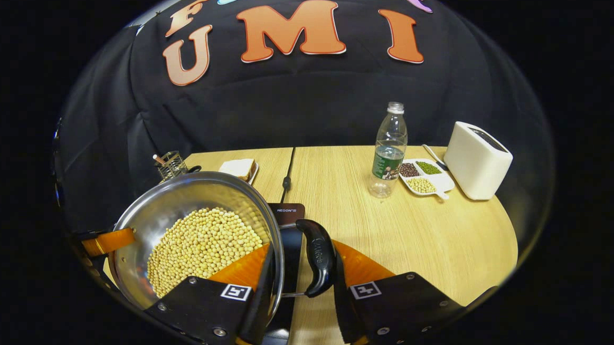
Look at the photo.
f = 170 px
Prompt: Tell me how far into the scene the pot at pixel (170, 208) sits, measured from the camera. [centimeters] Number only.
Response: 19.8

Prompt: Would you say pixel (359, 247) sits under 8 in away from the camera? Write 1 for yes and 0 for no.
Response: 0

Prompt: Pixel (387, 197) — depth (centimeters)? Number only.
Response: 35.1

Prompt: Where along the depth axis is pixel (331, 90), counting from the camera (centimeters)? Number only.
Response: 51.2

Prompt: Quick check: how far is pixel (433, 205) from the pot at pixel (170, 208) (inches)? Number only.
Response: 20.4

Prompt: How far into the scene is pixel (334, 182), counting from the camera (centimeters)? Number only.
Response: 41.2

